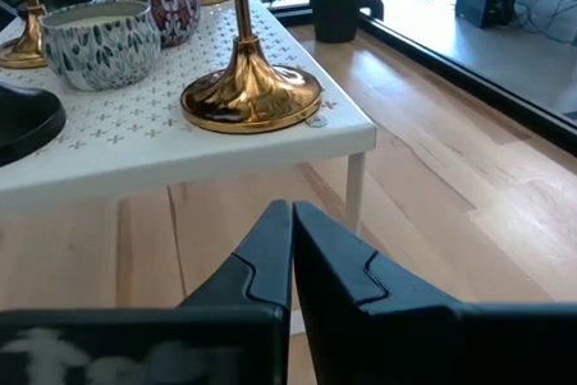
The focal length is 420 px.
- In a horizontally flipped, selfie-style version of this photo, is the gold holder seen at (18, 54) on the left or right?
- right
- Say someone nudges the round patterned candle jar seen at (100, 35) straight toward the middle of the picture. Would it slide left or right?
- right
